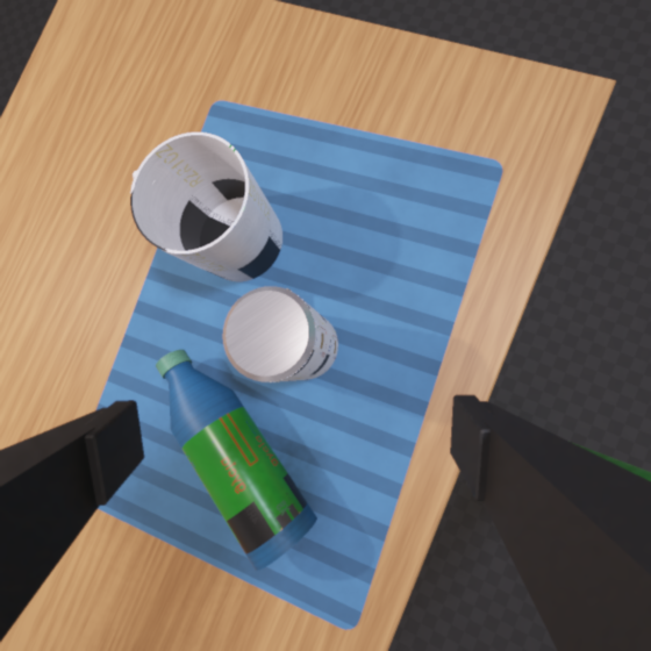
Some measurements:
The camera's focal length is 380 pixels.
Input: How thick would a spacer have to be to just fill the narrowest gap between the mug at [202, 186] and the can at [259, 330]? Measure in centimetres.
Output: 5 centimeters
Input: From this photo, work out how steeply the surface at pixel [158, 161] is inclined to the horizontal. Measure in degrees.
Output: 88°
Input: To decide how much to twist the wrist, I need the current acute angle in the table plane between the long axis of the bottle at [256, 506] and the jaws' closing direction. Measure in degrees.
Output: 54°
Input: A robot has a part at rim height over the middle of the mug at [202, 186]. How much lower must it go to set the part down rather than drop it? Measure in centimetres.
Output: 10 centimeters
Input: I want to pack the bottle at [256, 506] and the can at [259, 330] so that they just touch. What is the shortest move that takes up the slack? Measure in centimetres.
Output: 4 centimeters
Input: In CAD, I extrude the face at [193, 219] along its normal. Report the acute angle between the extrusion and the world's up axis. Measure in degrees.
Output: 87°
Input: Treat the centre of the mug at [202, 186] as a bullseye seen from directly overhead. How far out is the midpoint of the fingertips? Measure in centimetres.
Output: 20 centimeters
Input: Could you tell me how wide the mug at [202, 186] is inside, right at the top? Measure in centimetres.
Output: 9 centimeters
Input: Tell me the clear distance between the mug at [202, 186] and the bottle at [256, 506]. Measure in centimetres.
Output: 8 centimeters
